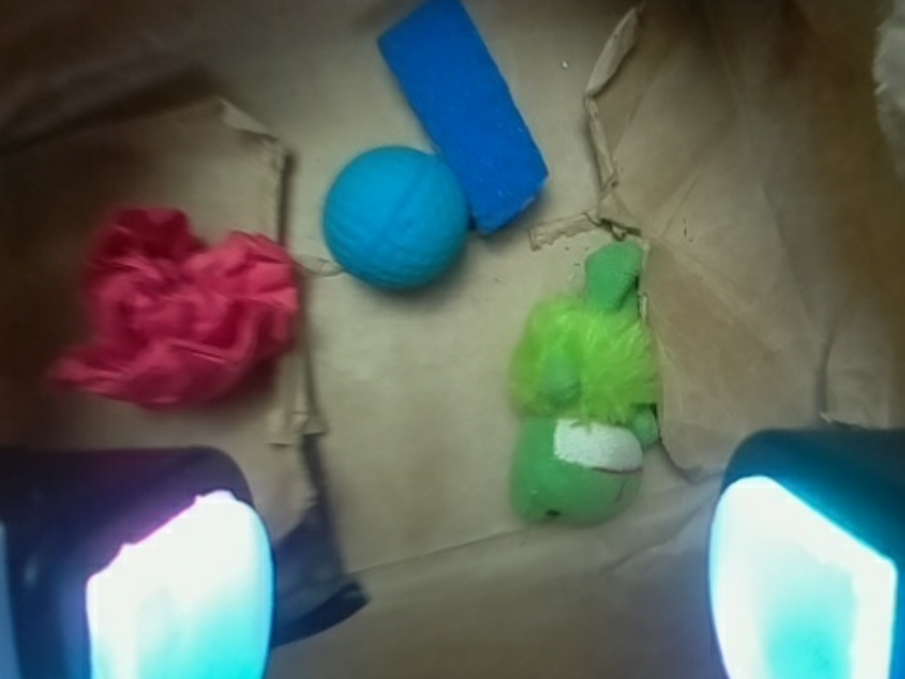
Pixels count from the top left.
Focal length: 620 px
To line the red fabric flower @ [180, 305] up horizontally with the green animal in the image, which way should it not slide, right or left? left
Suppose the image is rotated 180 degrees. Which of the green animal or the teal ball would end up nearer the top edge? the green animal
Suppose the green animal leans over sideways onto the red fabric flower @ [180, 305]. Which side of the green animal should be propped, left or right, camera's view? left
